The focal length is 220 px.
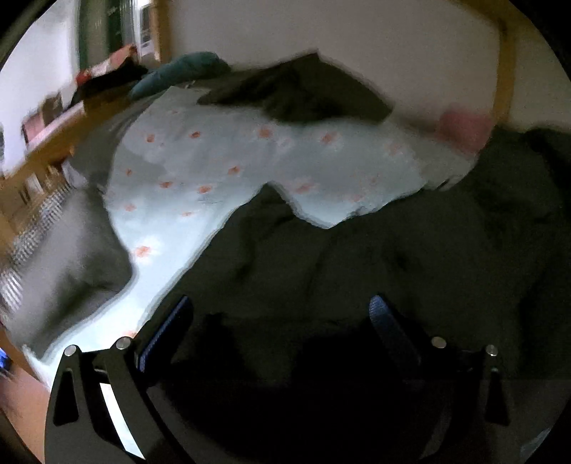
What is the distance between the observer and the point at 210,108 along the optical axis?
482 millimetres

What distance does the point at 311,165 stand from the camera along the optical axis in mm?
408

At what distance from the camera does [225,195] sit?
0.37 metres

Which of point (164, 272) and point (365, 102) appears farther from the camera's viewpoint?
point (365, 102)

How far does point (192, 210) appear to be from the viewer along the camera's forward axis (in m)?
0.34

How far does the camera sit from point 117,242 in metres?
0.28

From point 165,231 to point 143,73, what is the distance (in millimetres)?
1115

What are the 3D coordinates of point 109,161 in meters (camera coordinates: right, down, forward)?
(-0.485, -0.213, 0.446)

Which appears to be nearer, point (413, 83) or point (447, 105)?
point (447, 105)

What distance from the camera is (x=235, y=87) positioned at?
0.48 m

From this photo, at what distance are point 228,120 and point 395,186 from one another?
385mm

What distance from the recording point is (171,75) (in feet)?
1.93

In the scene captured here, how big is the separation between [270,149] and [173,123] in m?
0.27

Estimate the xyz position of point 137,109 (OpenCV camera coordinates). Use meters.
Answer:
(-0.487, -0.430, 0.521)

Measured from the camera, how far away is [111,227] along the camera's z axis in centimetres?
30.9

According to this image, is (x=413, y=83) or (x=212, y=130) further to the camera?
(x=413, y=83)

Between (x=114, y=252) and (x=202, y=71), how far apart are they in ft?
2.49

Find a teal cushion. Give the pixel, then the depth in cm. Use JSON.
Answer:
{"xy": [186, 71], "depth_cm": 59.8}

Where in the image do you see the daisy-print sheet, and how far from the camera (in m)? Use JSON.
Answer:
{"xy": [200, 178], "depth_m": 0.416}
